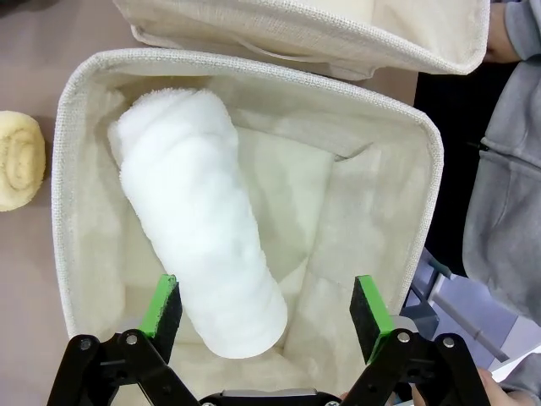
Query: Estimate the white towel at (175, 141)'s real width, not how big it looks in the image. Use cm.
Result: approx. 7.1 centimetres
